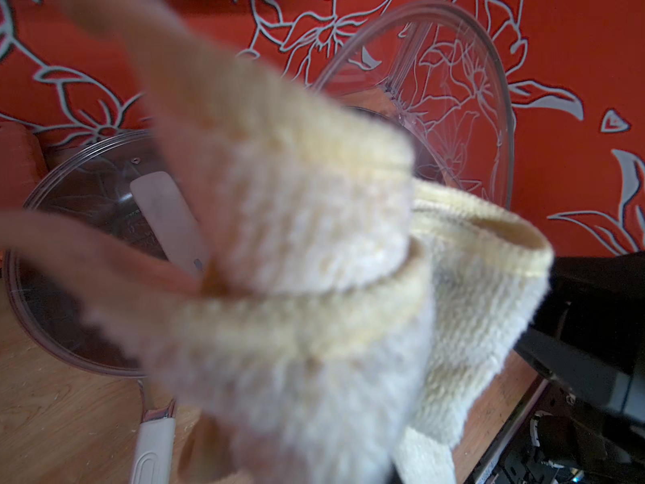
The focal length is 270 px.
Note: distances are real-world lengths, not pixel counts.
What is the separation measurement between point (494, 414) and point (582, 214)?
16.72 inches

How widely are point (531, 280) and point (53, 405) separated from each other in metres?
0.468

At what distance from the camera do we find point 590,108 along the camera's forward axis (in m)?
0.466

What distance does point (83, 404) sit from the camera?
0.332 m

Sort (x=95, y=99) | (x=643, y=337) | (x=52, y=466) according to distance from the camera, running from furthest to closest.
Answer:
(x=95, y=99)
(x=52, y=466)
(x=643, y=337)

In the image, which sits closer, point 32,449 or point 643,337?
point 643,337

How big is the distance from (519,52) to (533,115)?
121mm

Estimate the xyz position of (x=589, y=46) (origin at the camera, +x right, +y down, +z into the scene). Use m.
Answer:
(0.466, -0.319, 0.437)

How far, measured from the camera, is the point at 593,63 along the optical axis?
44.0 centimetres

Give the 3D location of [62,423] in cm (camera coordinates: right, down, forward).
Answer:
(-28.8, 18.8, 32.2)

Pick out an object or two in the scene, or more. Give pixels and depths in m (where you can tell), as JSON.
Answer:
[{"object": "lid", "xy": [460, 105], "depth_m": 0.659}, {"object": "pale yellow cloth", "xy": [321, 272]}]

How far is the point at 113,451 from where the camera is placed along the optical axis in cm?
32.2

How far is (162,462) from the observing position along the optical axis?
74 mm

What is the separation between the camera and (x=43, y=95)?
0.395 m

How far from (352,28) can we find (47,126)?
22.50 inches

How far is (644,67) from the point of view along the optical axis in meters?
0.395

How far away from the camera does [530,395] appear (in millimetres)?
469

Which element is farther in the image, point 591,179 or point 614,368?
point 591,179
